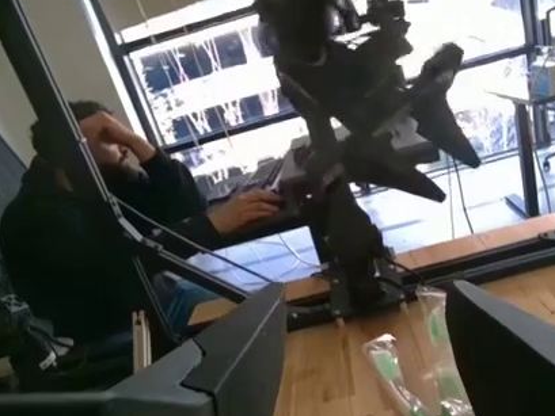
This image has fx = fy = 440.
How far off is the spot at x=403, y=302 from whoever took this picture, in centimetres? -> 70.2 cm
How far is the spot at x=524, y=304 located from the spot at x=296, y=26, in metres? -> 0.516 m
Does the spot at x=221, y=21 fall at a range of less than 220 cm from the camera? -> no
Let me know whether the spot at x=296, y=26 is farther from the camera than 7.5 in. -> yes
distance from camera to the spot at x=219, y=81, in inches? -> 138.0 in
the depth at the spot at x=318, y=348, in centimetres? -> 67.4 cm
